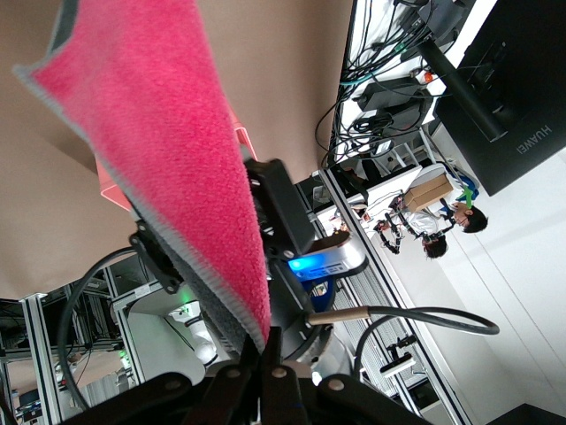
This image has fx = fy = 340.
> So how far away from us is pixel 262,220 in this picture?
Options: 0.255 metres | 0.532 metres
0.255 metres
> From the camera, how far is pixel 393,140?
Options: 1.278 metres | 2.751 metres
1.278 metres
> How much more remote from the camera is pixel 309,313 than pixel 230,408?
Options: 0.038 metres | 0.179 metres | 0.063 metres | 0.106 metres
0.179 metres
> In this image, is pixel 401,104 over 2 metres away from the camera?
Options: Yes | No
No
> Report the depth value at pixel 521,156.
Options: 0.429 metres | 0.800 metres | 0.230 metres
0.800 metres
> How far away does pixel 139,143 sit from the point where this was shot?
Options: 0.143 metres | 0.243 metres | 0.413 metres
0.143 metres
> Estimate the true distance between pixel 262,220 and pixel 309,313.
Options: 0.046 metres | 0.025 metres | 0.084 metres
0.084 metres
